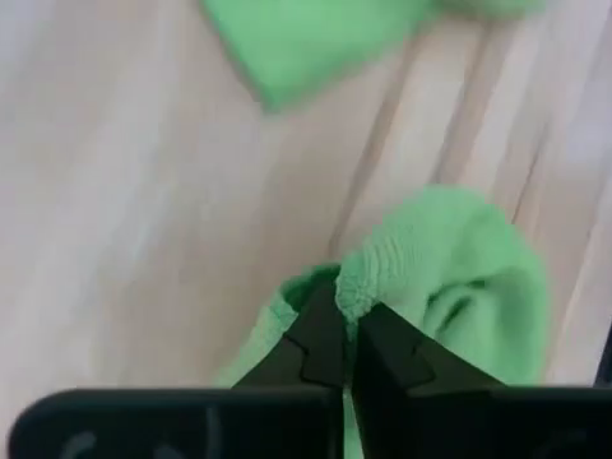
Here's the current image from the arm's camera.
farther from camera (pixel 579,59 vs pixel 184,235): pixel 579,59
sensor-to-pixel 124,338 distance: 0.212m
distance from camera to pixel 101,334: 0.209m
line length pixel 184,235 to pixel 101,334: 0.065m
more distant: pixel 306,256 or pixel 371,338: pixel 306,256
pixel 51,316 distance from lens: 0.203m
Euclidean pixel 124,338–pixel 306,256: 0.107m
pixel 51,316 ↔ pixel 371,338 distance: 0.190m
